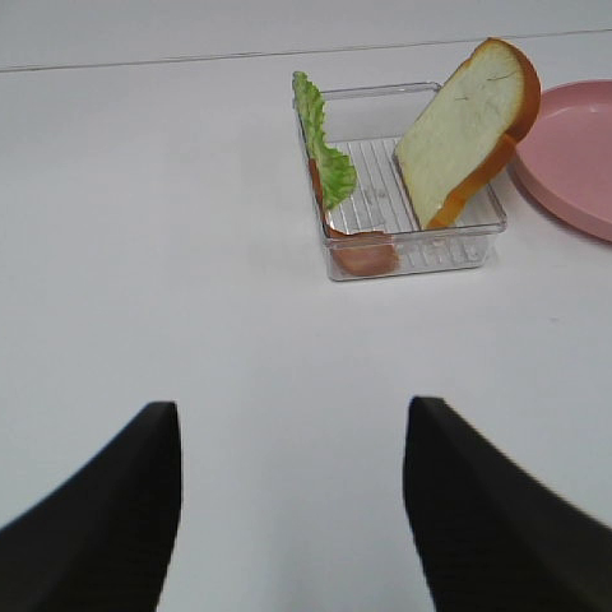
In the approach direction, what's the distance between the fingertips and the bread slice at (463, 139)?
38.3 cm.
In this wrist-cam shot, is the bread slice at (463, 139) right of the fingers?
Yes.
